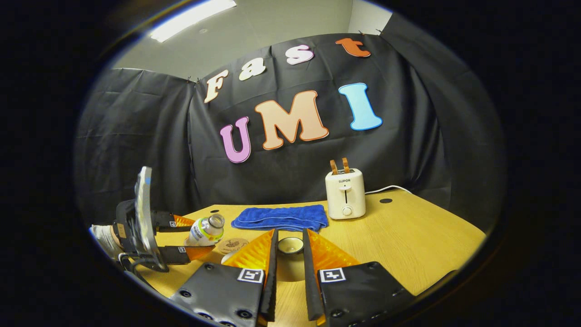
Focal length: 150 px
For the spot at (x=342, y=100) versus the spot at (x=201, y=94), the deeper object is the spot at (x=201, y=94).
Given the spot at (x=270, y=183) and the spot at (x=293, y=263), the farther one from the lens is the spot at (x=270, y=183).
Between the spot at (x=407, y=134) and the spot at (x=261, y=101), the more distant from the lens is the spot at (x=261, y=101).
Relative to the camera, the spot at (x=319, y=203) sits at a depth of 67cm.
